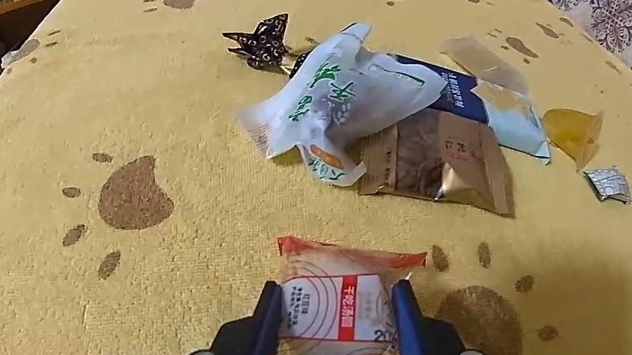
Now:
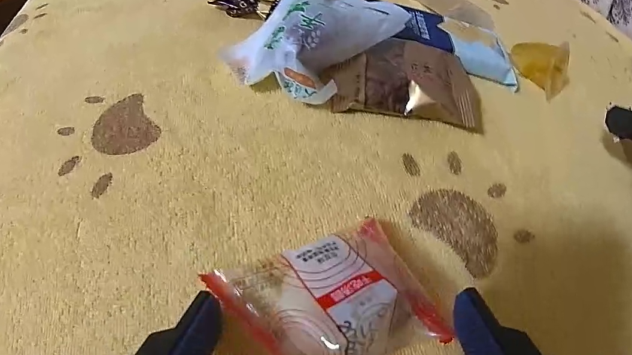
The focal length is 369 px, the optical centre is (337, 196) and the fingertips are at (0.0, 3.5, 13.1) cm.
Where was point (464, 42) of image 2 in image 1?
[498, 110]
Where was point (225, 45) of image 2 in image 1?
[245, 102]
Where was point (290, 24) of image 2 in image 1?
[319, 94]
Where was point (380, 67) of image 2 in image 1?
[413, 145]
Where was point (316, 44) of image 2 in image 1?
[346, 119]
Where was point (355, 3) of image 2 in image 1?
[387, 65]
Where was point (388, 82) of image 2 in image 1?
[421, 163]
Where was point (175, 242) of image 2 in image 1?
[189, 340]
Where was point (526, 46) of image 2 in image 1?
[560, 113]
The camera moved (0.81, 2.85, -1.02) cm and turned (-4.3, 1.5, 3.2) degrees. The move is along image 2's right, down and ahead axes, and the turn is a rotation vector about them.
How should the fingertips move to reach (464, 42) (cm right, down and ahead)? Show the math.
Same point in image 1: (498, 110)
Lens distortion: too large to triangulate
Estimated depth ≈ 23.0 cm
Right of the camera ≈ 8.8 cm
Down from the camera ≈ -10.7 cm
Offset = (right, down, depth) - fingertips = (8.8, -10.7, 23.0) - (0.0, 3.5, 13.1) = (8.8, -14.2, 9.9) cm
Between the fingers? no
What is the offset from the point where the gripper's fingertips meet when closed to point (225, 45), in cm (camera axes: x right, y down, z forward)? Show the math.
Same point in image 1: (245, 102)
Lens distortion: too large to triangulate
Estimated depth ≈ 21.0 cm
Right of the camera ≈ -7.0 cm
Down from the camera ≈ -9.5 cm
Offset = (right, down, depth) - fingertips = (-7.0, -9.5, 21.0) - (0.0, 3.5, 13.1) = (-7.0, -13.0, 7.9) cm
Between the fingers? no
